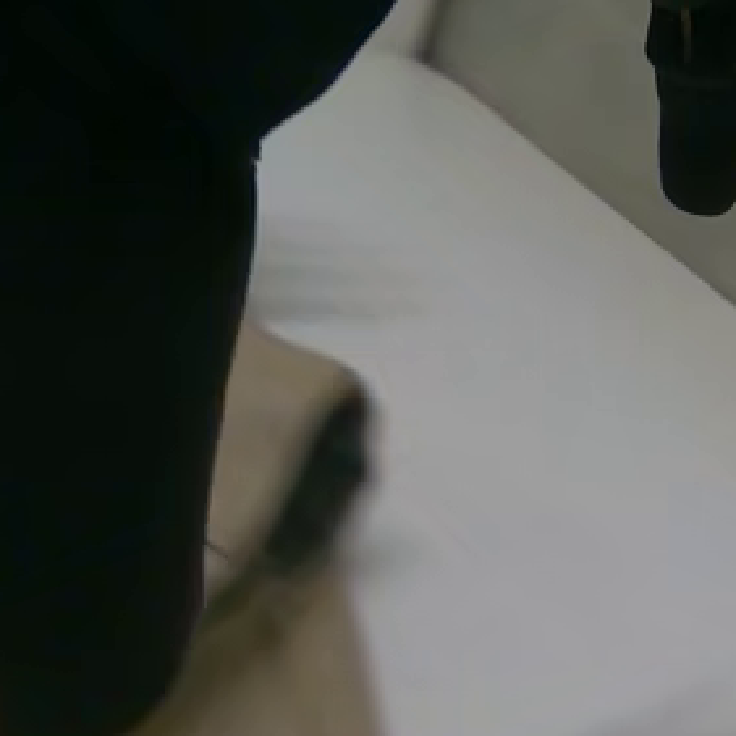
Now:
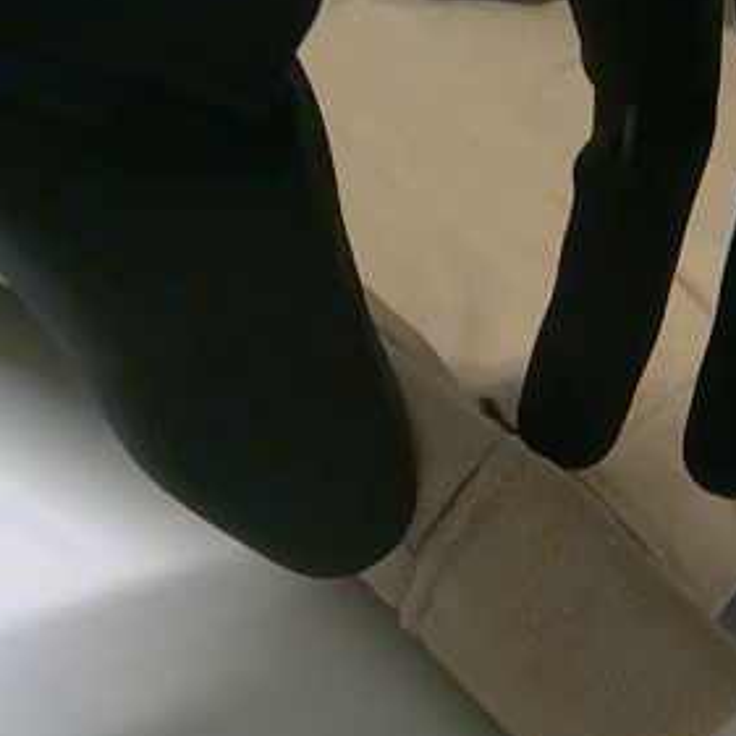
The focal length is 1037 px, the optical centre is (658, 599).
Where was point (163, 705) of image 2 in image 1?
out of view
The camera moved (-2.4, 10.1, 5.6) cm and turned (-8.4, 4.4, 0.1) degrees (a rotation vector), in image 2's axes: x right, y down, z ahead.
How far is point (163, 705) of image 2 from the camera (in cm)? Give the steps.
Match in image 1: out of view, so can't triangulate
Depth ≈ 12.9 cm
